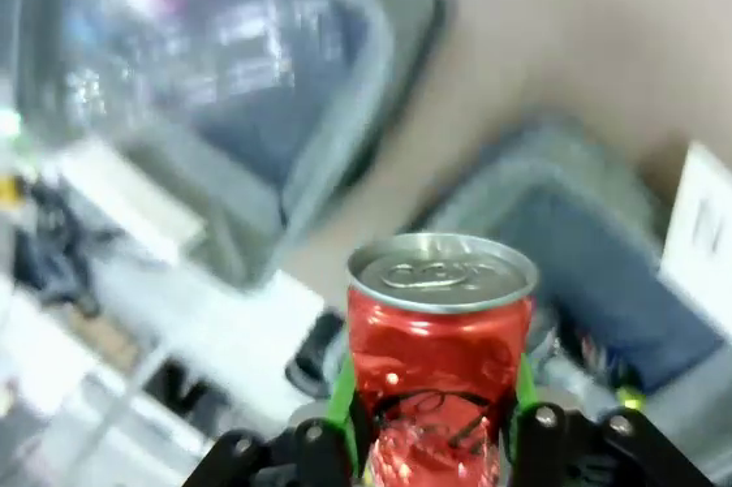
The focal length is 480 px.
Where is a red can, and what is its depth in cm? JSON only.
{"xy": [438, 301], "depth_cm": 11.2}
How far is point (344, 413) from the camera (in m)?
0.110
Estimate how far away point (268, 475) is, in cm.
9.6
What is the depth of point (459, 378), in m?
0.113
